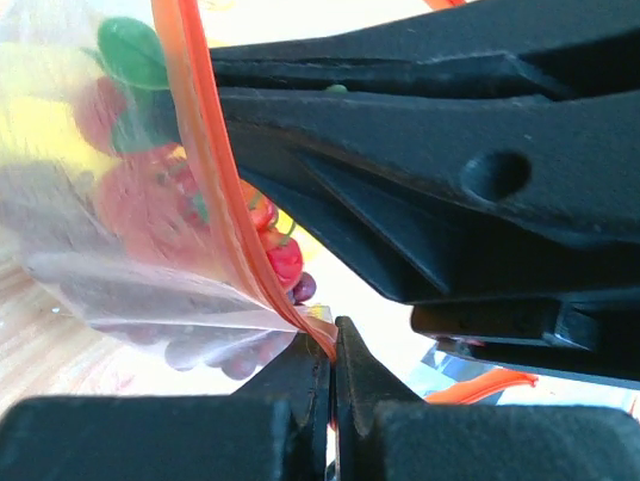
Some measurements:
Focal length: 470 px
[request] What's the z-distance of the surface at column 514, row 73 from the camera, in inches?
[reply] 3.0 in
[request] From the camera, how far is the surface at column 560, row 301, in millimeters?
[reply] 82 mm
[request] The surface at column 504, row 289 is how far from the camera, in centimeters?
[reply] 8.8 cm
